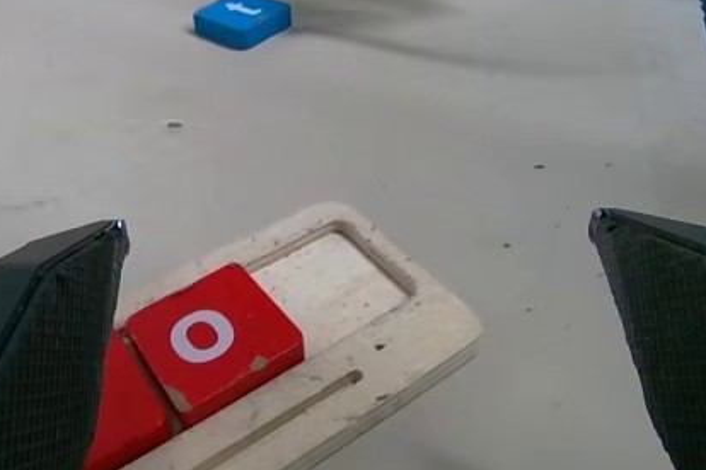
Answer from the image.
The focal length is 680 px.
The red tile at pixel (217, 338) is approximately 3.2 cm in width.
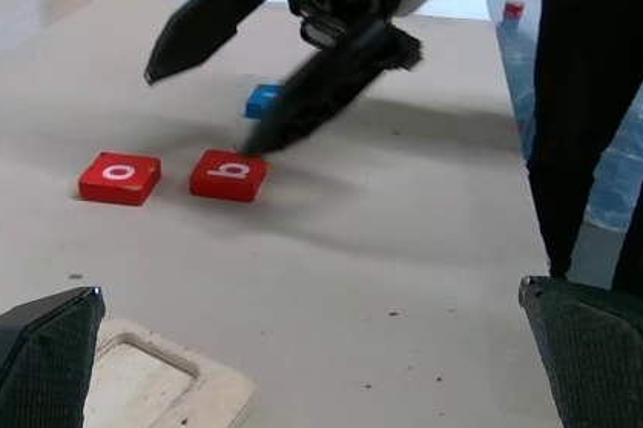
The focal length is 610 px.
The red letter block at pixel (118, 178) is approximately 3.4 cm in width.
